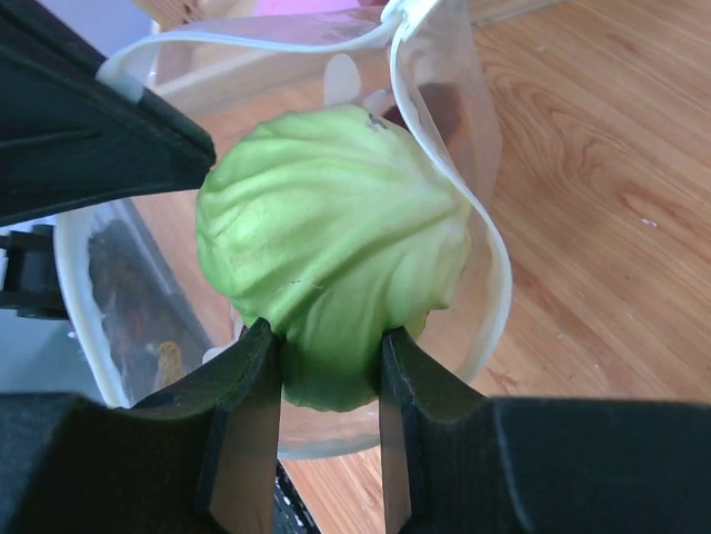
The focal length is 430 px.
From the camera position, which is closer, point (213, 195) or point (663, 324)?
point (213, 195)

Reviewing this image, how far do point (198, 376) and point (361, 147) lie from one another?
68 millimetres

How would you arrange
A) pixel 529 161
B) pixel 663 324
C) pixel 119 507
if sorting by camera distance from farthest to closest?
1. pixel 529 161
2. pixel 663 324
3. pixel 119 507

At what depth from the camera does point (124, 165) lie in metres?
0.134

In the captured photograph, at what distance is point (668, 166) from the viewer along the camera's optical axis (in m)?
0.295

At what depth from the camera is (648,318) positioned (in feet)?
0.936

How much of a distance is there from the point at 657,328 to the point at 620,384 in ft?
0.144

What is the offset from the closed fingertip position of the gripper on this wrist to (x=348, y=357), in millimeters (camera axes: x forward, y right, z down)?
(-34, 5, 5)

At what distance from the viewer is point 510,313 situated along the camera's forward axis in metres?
0.325

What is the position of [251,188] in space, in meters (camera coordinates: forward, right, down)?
(0.110, -0.026, -0.019)

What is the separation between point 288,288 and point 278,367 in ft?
0.093

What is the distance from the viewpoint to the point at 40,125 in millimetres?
118

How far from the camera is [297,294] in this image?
10.7 cm

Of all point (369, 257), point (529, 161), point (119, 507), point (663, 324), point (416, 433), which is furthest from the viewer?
point (529, 161)

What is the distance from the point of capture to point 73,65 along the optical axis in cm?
11.7

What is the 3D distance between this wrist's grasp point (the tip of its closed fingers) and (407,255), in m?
0.048

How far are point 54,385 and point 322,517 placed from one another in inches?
16.23

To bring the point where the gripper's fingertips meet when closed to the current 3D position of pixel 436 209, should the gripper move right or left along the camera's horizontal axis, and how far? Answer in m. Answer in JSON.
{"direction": "right", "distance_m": 0.028}

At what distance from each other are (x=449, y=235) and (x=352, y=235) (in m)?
0.027

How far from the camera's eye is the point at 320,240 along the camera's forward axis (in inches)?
4.18

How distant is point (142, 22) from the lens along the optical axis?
59.3 cm

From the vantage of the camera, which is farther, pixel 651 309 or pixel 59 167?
pixel 651 309

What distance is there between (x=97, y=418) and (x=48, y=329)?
2.201 feet

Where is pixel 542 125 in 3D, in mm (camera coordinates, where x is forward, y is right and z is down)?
(338, 150, -109)

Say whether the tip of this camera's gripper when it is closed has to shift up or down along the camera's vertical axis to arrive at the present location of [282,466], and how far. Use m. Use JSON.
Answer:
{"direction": "down", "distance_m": 0.163}

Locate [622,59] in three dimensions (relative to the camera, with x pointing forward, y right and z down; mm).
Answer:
(320, 203, -153)

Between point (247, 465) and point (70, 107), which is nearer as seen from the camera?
point (247, 465)
